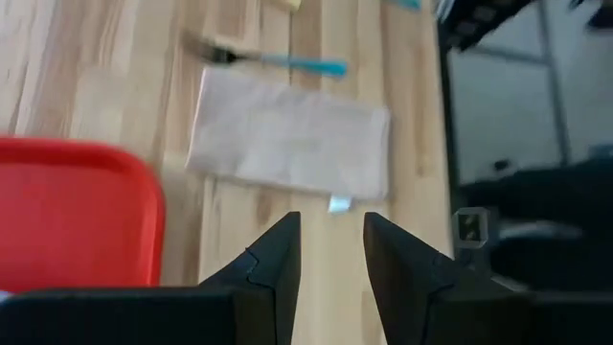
Which way must the red tray located at (x=81, y=200) move to reach the beige napkin located at (x=282, y=135), left or right?
Right.
Regarding the picture, is the beige napkin located at (x=282, y=135) down or up from the red tray located at (x=81, y=200)?
Up.
Is the beige napkin located at (x=282, y=135) narrower than a width of 30 centimetres?
Yes.
